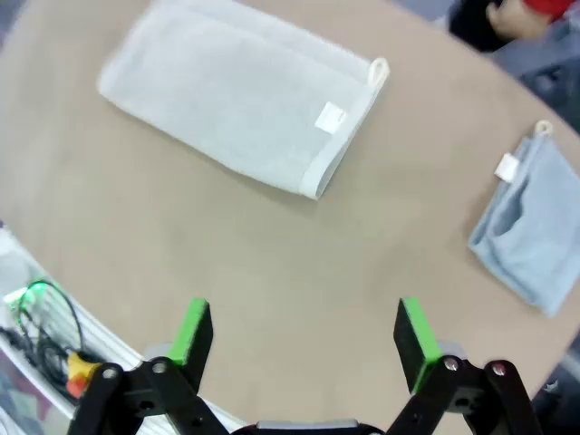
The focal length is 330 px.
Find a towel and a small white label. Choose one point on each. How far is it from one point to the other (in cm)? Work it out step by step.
Towel: pixel (263, 95), depth ≈ 37.1 cm
Small white label: pixel (333, 115), depth ≈ 36.2 cm
Gap across the image ≈ 8.6 cm
Depth gap = 37.1 - 36.2 = 0.9 cm
Distance = √(gap across the image² + depth gap²) = √(8.6² + 0.9²) = 8.6 cm
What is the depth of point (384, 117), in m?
0.35
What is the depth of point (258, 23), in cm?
36.4
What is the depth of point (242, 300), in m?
0.40
